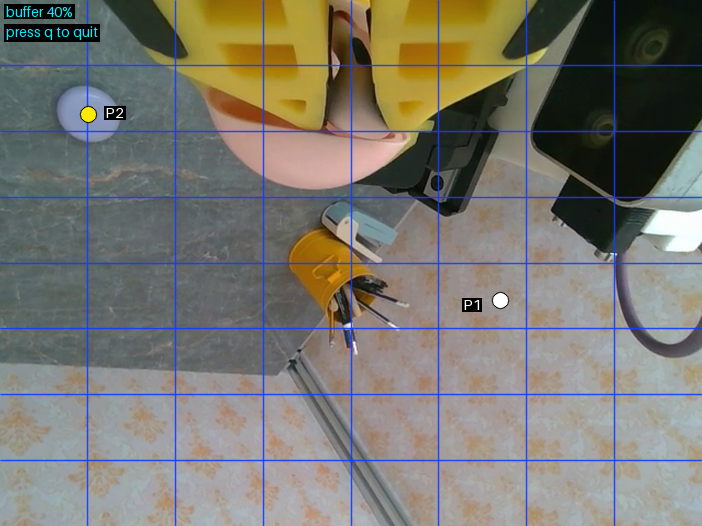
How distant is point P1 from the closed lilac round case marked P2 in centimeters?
60.9 cm

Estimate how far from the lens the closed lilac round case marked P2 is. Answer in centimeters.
37.8 cm

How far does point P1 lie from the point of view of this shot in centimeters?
70.0 cm

